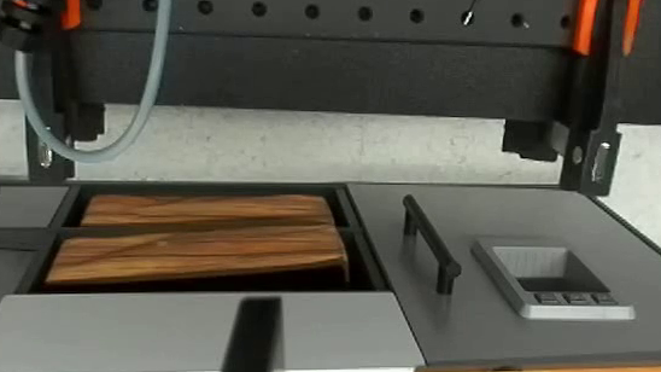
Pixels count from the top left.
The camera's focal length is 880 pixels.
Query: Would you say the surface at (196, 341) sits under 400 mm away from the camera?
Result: no
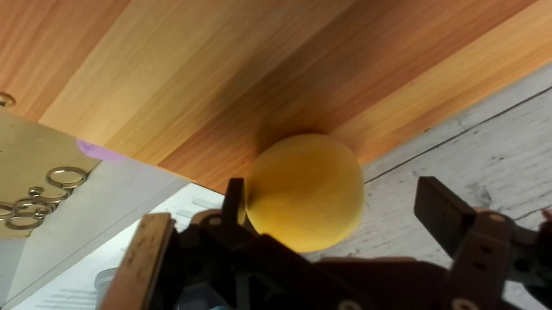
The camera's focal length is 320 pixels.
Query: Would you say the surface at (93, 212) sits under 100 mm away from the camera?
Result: no
